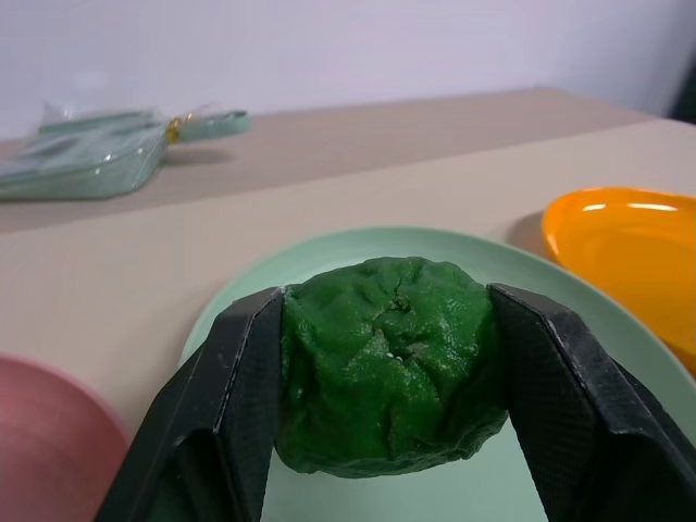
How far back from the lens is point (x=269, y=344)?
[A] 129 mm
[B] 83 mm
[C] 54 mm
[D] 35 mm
[B] 83 mm
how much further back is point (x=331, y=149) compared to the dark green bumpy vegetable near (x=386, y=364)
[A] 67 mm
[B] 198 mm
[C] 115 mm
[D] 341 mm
[D] 341 mm
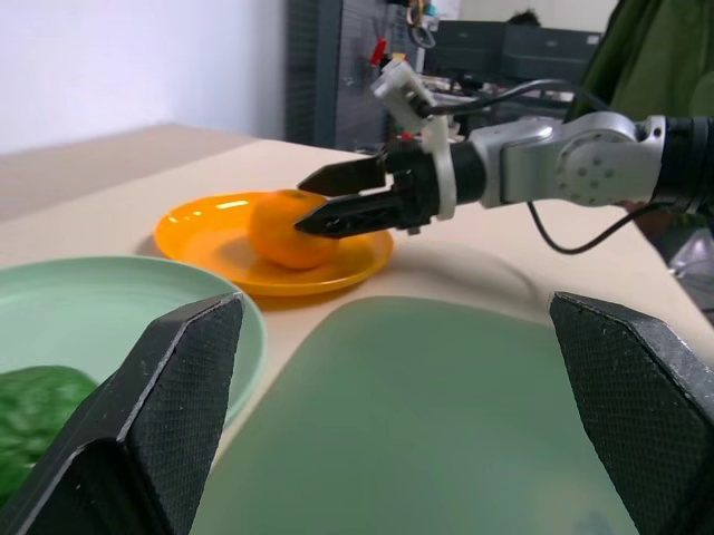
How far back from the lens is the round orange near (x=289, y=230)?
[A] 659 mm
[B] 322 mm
[B] 322 mm
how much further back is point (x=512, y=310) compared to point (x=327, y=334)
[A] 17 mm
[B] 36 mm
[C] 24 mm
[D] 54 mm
[D] 54 mm
